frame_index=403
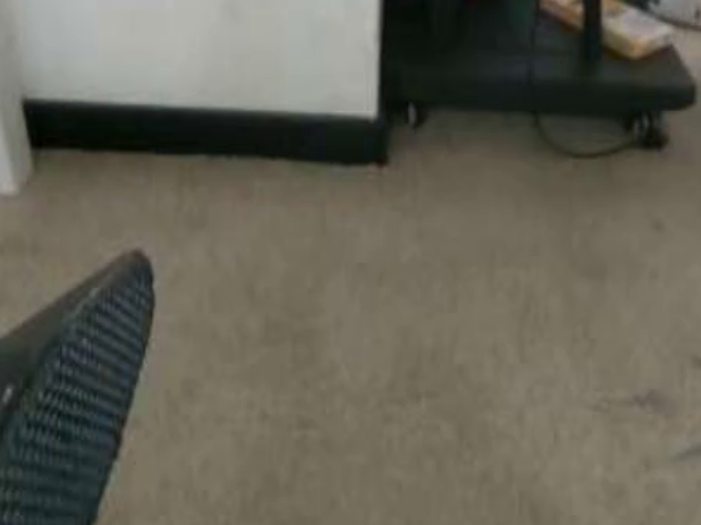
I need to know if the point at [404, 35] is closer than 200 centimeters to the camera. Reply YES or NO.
YES.
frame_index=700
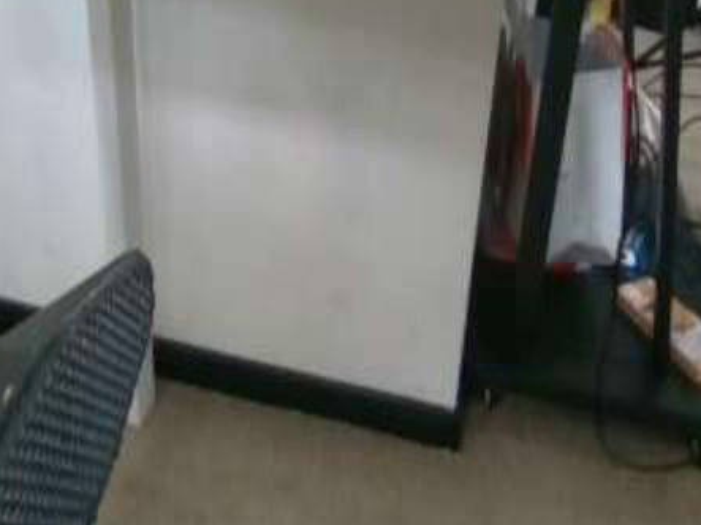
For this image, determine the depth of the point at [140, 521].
Around 94.7 centimeters.
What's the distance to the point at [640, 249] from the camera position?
Around 131.0 centimeters.
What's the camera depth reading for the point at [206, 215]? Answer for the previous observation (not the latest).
Around 87.0 centimeters.
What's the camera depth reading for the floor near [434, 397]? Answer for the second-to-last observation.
Around 68.6 centimeters.
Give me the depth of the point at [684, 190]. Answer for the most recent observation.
Around 165.6 centimeters.
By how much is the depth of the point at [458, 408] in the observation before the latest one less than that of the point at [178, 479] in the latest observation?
31.6 centimeters.
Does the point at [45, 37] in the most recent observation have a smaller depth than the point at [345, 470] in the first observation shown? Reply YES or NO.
NO.
